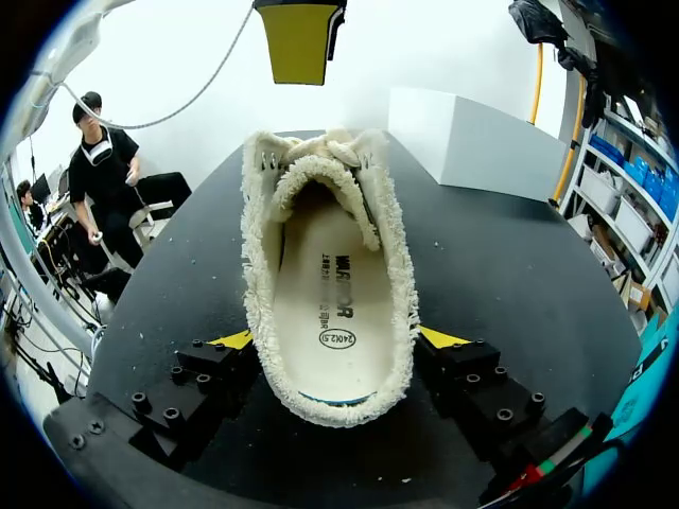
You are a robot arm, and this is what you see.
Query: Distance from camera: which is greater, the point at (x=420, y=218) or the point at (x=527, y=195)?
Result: Of the pair the point at (x=420, y=218) and the point at (x=527, y=195), the one farther out is the point at (x=527, y=195).
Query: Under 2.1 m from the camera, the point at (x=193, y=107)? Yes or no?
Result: yes
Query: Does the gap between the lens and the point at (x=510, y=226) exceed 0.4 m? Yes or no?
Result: no
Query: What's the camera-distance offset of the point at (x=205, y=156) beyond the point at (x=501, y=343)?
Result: The depth offset of the point at (x=205, y=156) relative to the point at (x=501, y=343) is 1.151 m.
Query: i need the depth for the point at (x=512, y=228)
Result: In camera coordinates, the point at (x=512, y=228) has a depth of 0.230 m.
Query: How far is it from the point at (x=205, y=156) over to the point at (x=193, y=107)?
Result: The segment joining the point at (x=205, y=156) and the point at (x=193, y=107) has a length of 0.384 m.
